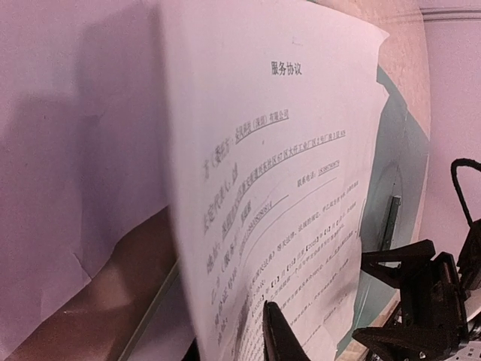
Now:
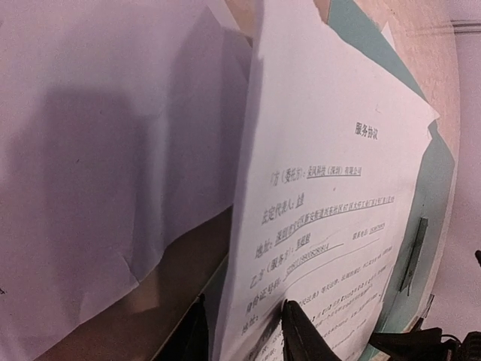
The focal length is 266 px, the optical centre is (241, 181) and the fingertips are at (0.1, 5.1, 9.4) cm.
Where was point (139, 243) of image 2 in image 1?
[88, 240]
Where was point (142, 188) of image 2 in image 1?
[87, 187]
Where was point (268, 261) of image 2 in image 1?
[221, 261]
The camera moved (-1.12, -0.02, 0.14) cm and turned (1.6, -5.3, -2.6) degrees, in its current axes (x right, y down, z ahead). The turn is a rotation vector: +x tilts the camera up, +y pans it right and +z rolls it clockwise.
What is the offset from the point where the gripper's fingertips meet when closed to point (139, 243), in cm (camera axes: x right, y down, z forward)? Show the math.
In image 1: (88, 240)
Lens distortion: too large to triangulate
Depth ~ 7.6 cm
Right of the camera ~ -3.1 cm
Down from the camera ~ 1.9 cm
From the fingertips = (right, down, depth) - fingertips = (-3.1, 1.9, 7.6) - (0.1, 5.1, 9.4) = (-3.2, -3.2, -1.8) cm
Between the fingers? no
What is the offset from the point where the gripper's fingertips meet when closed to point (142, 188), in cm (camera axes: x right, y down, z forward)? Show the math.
In image 1: (87, 187)
Lens distortion: too large to triangulate
Depth ~ 7.5 cm
Right of the camera = (x - centre x) * depth / focal length = (142 - 241) * 7.5 / 266 = -2.8 cm
Down from the camera = (y - centre y) * depth / focal length = (188 - 181) * 7.5 / 266 = 0.2 cm
From the fingertips = (right, down, depth) - fingertips = (-2.8, 0.2, 7.5) - (0.1, 5.1, 9.4) = (-2.9, -4.9, -1.9) cm
Between the fingers? no
